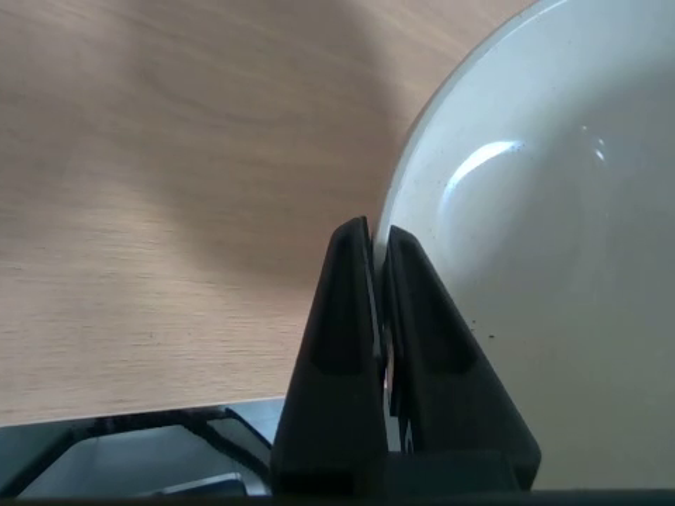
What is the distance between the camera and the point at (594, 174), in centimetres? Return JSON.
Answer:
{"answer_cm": 17.2}
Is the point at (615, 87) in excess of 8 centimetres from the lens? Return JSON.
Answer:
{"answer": true}
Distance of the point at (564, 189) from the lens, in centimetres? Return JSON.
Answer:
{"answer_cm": 17.4}
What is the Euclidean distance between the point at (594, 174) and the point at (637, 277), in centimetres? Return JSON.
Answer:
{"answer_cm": 4.3}
